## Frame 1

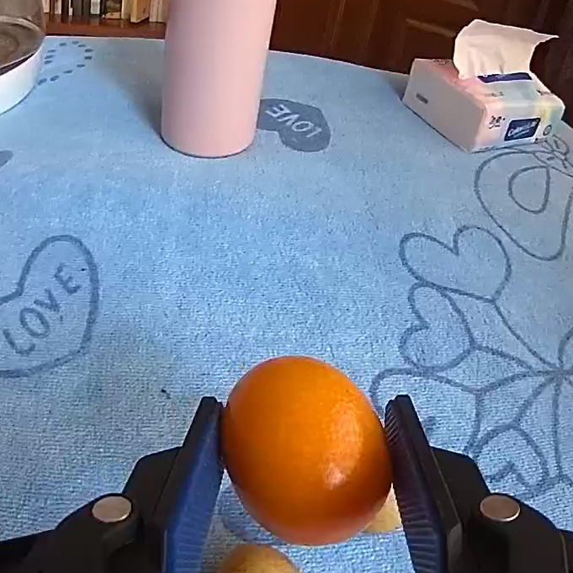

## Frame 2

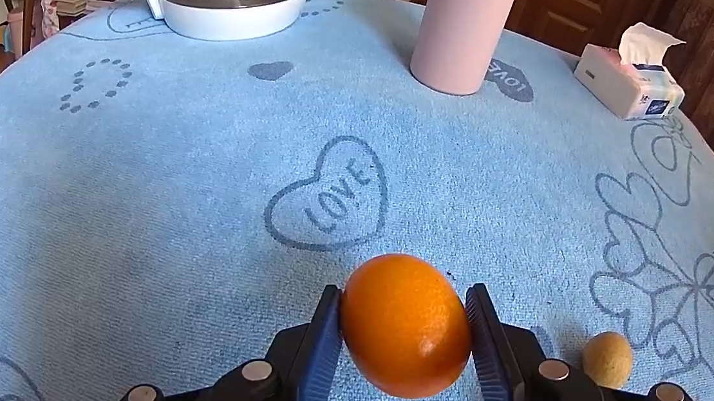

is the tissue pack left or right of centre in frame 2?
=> right
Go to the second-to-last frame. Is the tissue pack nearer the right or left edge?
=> right
